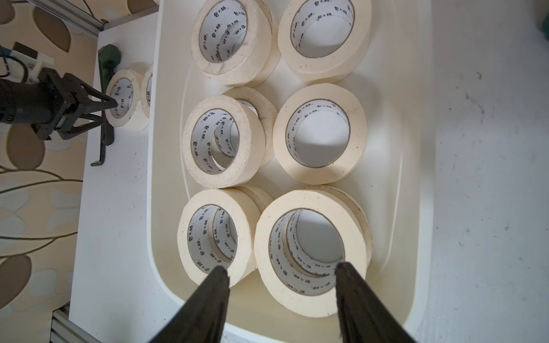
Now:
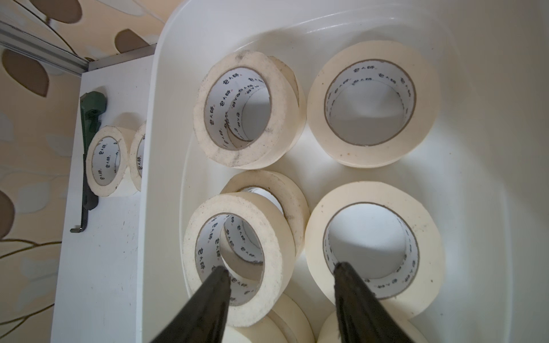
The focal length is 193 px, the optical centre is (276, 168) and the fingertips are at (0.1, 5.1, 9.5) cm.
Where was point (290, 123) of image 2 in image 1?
[262, 40]
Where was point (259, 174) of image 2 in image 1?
[241, 89]
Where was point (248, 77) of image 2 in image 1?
[233, 11]
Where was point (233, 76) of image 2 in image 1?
[221, 9]
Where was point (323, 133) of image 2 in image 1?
[289, 53]
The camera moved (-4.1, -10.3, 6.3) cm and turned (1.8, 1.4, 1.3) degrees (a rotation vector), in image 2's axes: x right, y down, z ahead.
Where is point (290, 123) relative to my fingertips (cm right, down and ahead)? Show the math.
Match in image 1: (262, 40)
Lens distortion: small, but non-square pixels can throw off triangulation
Estimated depth ≈ 18.9 cm
Right of the camera ≈ 1.3 cm
Down from the camera ≈ -4.1 cm
Offset = (right, down, depth) - fingertips = (1.3, -4.1, 18.9) - (0.1, 5.1, 9.5) = (1.2, -9.2, 9.4) cm
Between the fingers? no
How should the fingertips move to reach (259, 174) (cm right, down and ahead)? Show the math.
Match in image 1: (241, 89)
Lens distortion: small, but non-square pixels can throw off triangulation
Estimated depth ≈ 22.0 cm
Right of the camera = (x - centre x) * depth / focal length = (259 - 276) * 22.0 / 193 = -1.9 cm
Down from the camera = (y - centre y) * depth / focal length = (174 - 168) * 22.0 / 193 = 0.7 cm
Offset = (right, down, depth) - fingertips = (-1.9, 0.7, 22.0) - (0.1, 5.1, 9.5) = (-2.0, -4.4, 12.5) cm
Between the fingers? no
